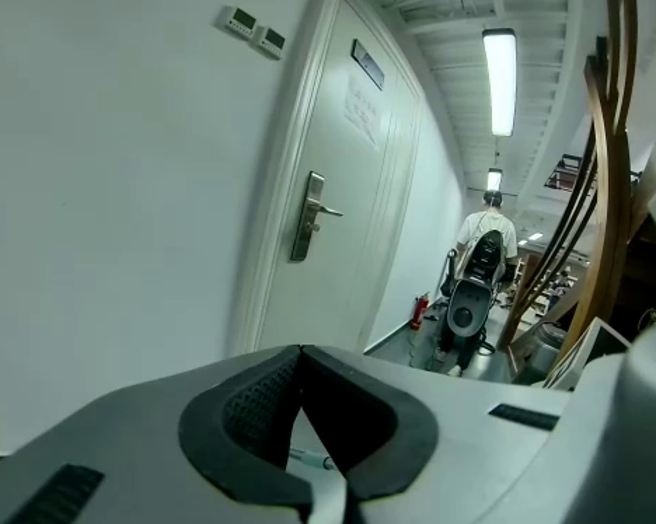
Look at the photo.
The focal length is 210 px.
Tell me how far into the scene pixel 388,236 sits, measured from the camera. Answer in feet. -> Around 5.2 feet
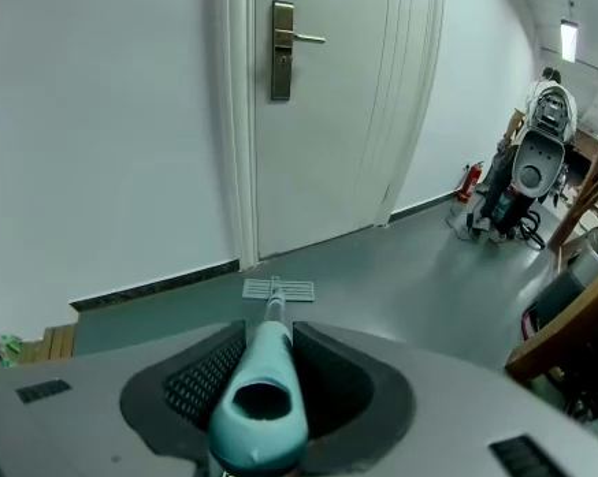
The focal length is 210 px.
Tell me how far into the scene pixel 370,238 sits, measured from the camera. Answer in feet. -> Around 5.2 feet
